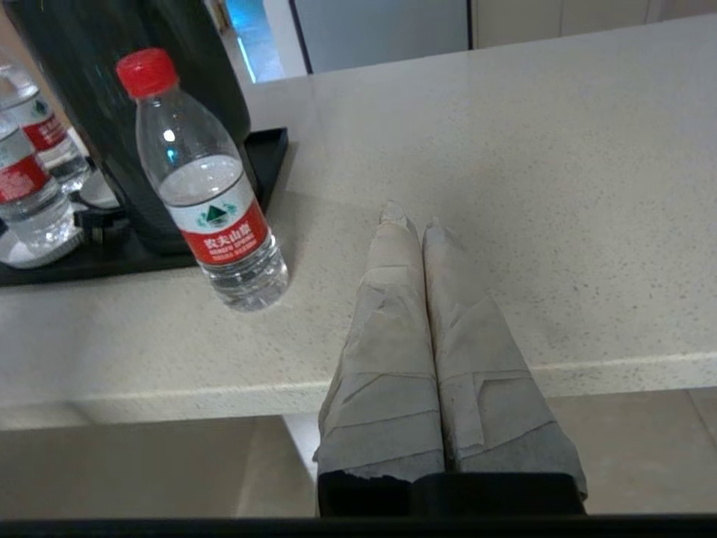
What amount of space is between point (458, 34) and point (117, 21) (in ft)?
5.454

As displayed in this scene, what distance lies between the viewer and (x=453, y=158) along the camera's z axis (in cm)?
51.1

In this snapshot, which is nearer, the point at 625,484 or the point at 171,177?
the point at 171,177

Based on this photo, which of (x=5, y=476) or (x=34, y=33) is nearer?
(x=34, y=33)

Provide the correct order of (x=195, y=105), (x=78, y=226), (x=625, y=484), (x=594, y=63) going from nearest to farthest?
(x=195, y=105) < (x=78, y=226) < (x=594, y=63) < (x=625, y=484)

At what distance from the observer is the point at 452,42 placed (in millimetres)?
1776

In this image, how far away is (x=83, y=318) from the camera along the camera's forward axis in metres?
0.446

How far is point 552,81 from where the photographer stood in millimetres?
599

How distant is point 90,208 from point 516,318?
454 mm

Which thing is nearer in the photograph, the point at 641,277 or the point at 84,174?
the point at 641,277

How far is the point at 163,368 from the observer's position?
0.385 metres

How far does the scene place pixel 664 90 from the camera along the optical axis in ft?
1.755

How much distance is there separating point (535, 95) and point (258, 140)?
349 millimetres

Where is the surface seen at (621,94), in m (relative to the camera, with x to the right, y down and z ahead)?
(0.307, -0.204, 0.544)

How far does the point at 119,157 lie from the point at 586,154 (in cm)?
43.7

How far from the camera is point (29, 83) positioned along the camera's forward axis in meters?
0.553

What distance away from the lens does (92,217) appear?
0.516 meters

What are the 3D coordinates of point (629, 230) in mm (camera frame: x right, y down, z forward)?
(224, -32, 386)

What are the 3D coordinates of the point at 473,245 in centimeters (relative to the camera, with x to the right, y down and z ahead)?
(9.9, -2.1, 40.7)

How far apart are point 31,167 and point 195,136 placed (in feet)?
0.984

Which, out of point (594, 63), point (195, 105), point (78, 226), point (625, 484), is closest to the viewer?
point (195, 105)

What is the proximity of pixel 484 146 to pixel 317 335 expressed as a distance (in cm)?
28.8

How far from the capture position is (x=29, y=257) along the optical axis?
0.513 meters
